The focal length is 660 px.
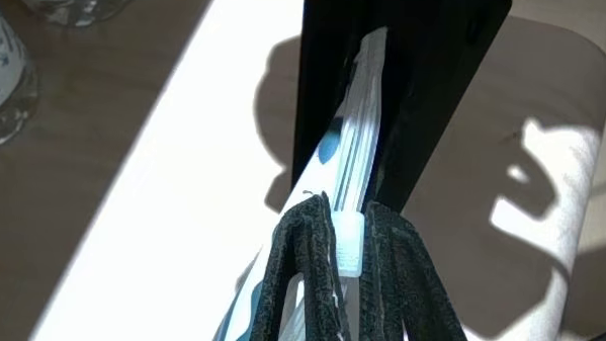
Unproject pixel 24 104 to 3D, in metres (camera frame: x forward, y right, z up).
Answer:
(0.320, -0.135, 0.031)

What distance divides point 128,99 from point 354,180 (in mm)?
229

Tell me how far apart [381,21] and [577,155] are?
20.3cm

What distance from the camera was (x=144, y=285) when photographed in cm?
27.9

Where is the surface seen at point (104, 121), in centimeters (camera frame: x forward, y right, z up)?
(32.4, -9.7, 2.3)

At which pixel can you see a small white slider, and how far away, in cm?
(350,243), 11.7 cm

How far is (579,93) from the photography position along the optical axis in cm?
31.7

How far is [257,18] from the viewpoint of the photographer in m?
0.35

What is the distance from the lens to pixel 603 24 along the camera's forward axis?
1.25 m

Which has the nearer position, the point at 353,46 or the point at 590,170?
the point at 353,46

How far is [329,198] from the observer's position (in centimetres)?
12.3

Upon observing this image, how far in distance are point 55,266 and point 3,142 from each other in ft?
0.25

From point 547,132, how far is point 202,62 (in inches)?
6.65

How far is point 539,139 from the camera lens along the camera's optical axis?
0.30m

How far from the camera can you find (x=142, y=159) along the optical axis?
311 mm

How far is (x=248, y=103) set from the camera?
1.058 ft

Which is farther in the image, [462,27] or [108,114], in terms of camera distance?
[108,114]

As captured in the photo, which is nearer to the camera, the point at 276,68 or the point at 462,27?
the point at 462,27
